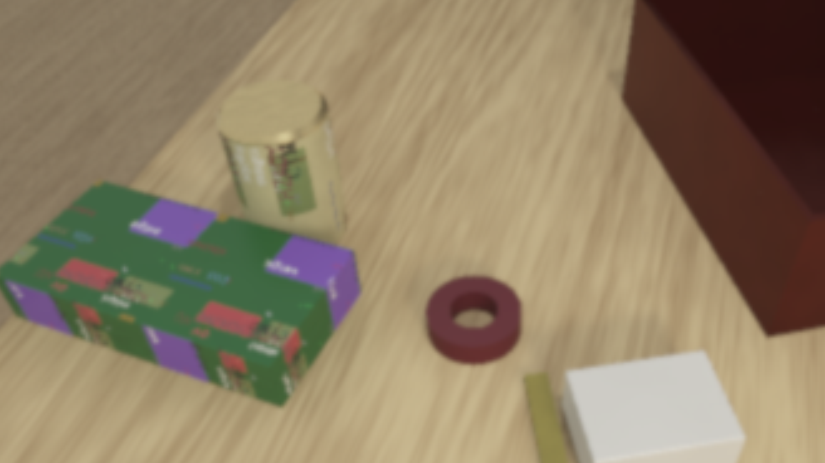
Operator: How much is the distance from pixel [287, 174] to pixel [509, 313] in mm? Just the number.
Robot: 173
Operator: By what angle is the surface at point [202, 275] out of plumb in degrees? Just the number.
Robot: 90
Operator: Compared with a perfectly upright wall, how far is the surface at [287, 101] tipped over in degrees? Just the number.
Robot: 90
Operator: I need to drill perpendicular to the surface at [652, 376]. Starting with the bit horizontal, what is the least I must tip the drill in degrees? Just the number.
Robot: 90
